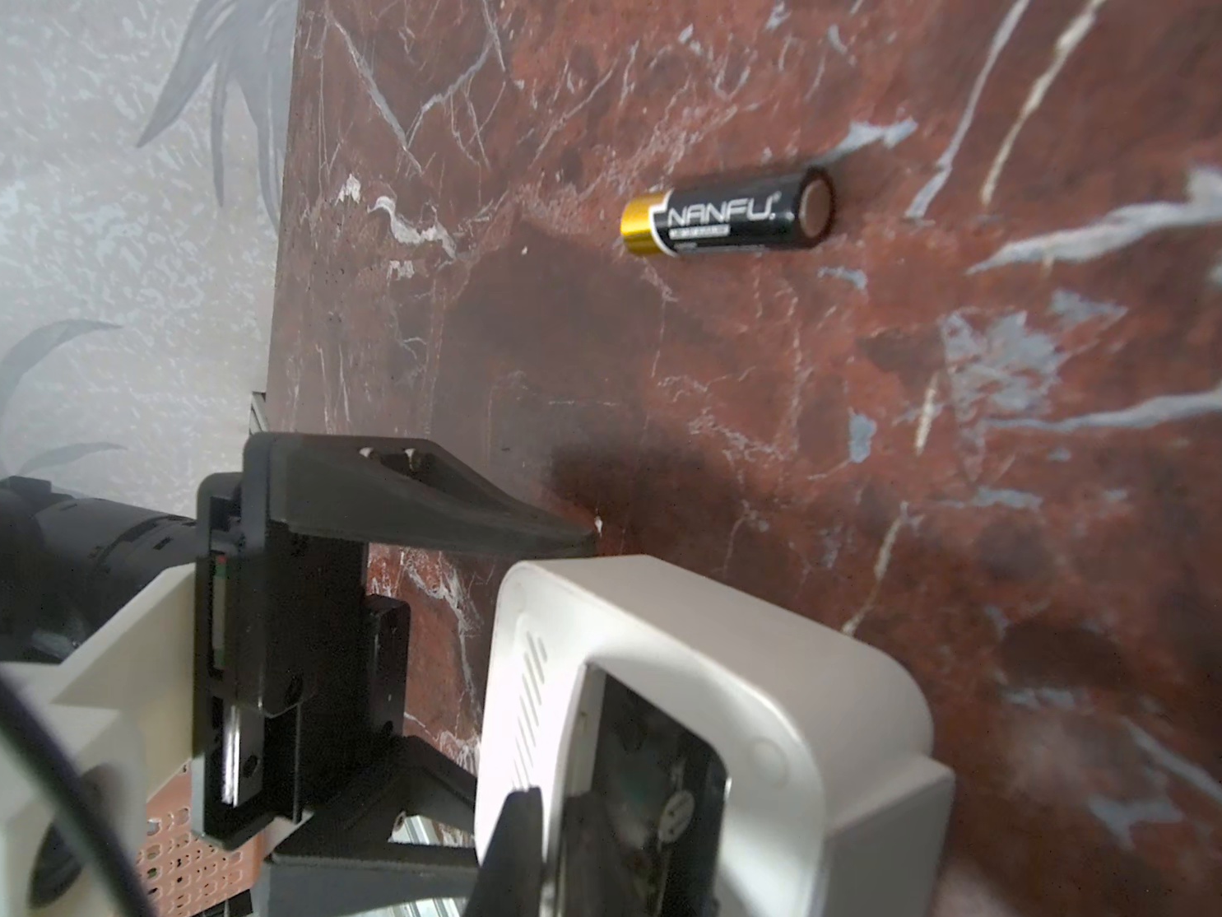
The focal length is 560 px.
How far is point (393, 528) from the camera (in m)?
0.14
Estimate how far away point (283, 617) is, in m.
0.15
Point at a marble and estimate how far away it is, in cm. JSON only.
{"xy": [992, 430], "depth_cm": 9.1}
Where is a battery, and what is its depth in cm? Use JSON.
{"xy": [773, 211], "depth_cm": 10.7}
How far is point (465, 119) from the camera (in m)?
0.23
